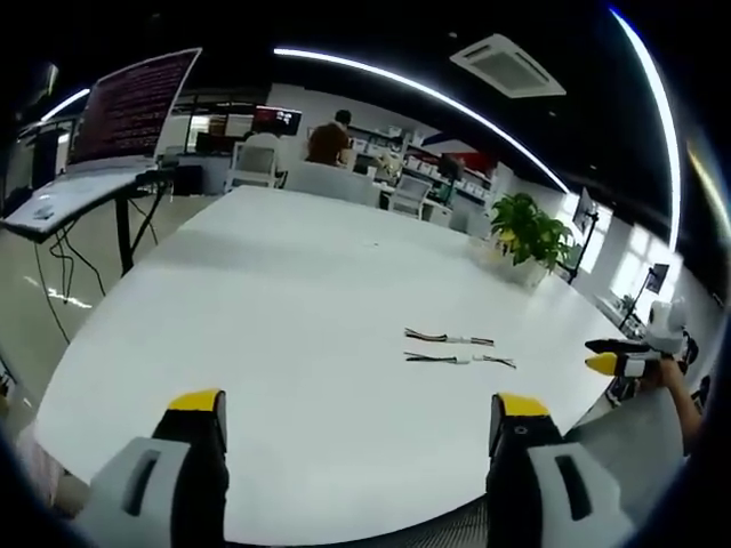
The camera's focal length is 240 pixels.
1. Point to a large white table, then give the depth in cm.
<262, 343>, 25 centimeters
